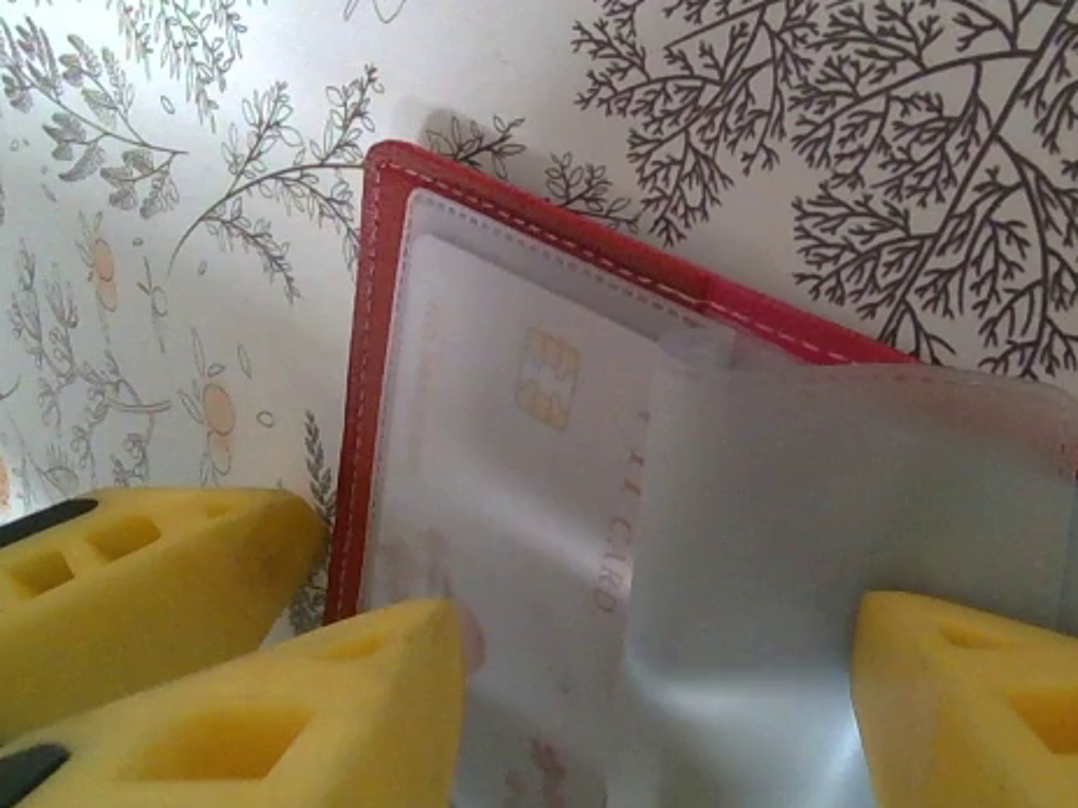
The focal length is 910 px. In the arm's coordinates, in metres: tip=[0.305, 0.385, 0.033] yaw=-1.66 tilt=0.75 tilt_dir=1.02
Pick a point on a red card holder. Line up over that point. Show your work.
Red card holder: pixel (399, 168)
Where the gripper would land: (709, 607)
Offset right in the image ≈ -0.059 m
Offset up in the image ≈ 0.048 m
Image right, in the arm's axes = (cos(yaw), sin(yaw)) = (cos(-1.66), sin(-1.66)) = (-0.089, -0.996)
Image up, in the arm's axes = (-sin(yaw), cos(yaw)) = (0.996, -0.089)
Move = offset right * image right + offset up * image up = -0.059 * (-0.089, -0.996) + 0.048 * (0.996, -0.089) = (0.053, 0.054) m
Target = tip + move = (0.305, 0.385) + (0.053, 0.054) = (0.358, 0.439) m
Distance to move = sqrt(0.053^2 + 0.054^2) = 0.076 m
Already lined up (within 0.02 m)? 0.076 >= 0.02, so no
